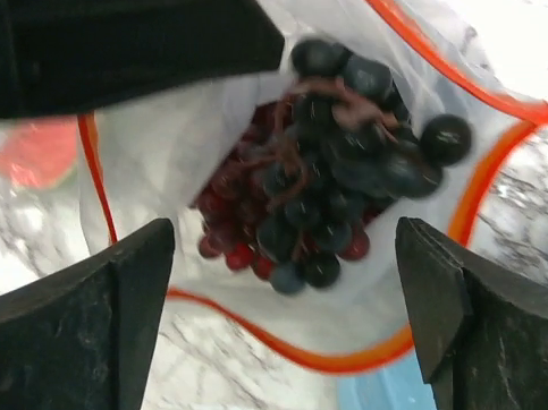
Q1. To center the gripper on the light-blue basket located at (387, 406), go left or right?
A1. The light-blue basket? right.

Q2. How far off is the light-blue basket from whoever took this picture? No need to be exact.
A2. Its depth is about 30 centimetres.

